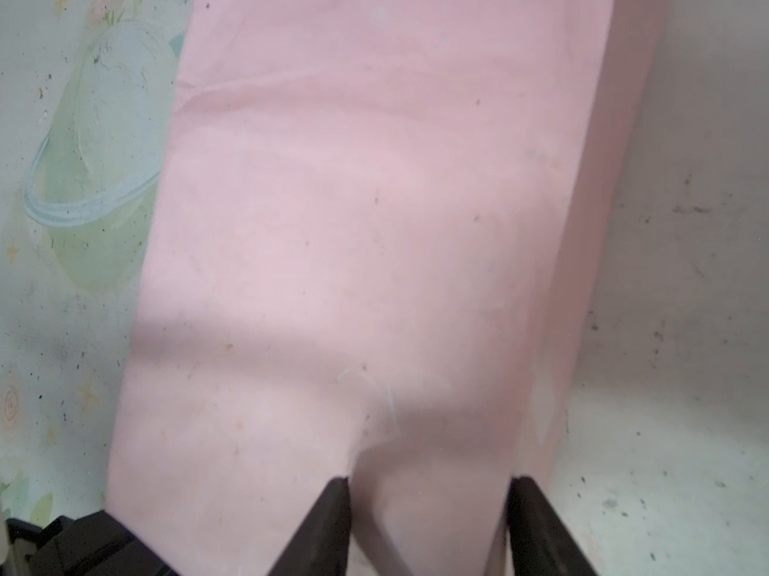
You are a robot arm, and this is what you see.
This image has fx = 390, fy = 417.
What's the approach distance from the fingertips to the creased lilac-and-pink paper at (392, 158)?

Roughly 1.3 in.

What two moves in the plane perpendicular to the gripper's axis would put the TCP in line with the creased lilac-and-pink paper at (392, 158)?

Left by 0.3 in / up by 2.7 in.

